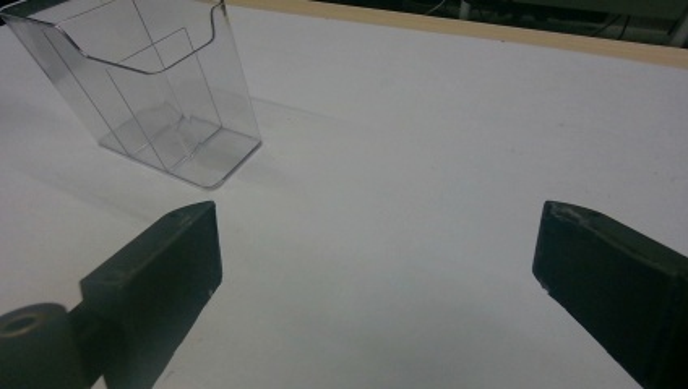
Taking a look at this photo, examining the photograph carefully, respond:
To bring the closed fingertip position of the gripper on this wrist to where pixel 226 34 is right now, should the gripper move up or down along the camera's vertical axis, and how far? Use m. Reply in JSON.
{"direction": "up", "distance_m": 0.097}

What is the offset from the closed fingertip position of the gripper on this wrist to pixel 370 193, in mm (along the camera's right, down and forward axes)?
(9, -7, 114)

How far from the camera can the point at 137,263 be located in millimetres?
63

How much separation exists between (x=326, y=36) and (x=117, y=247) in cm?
29.4

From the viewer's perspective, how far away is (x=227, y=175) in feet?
0.797

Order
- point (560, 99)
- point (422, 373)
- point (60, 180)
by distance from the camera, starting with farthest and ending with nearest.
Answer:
point (560, 99)
point (60, 180)
point (422, 373)

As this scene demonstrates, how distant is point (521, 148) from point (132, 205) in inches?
10.54

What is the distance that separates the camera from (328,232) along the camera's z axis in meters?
0.207

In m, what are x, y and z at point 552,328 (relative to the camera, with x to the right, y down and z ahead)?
(0.098, 0.063, 0.163)

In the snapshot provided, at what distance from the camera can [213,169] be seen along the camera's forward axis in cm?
23.2

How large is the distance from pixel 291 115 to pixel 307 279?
0.151 m

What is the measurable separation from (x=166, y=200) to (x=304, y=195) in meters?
0.092

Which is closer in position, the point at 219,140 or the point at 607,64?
the point at 219,140

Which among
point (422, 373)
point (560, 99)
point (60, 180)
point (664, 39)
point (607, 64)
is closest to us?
point (422, 373)

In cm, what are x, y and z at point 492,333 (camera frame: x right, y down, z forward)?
(6.9, 6.5, 16.3)

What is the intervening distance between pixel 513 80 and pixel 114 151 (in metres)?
0.329

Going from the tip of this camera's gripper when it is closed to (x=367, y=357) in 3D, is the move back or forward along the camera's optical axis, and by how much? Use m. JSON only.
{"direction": "forward", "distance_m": 0.047}

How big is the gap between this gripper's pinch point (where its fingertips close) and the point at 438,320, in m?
0.087

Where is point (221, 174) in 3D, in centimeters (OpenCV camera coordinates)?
(-8.2, -1.3, 23.8)

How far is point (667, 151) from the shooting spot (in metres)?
0.235

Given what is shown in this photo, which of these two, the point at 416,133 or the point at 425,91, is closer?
the point at 416,133

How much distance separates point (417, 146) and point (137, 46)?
0.204 meters

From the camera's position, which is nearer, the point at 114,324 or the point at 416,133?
the point at 114,324

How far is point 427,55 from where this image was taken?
0.342m

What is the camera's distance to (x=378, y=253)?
196mm

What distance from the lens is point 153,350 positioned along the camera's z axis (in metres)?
0.065

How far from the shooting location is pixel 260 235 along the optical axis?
209 millimetres
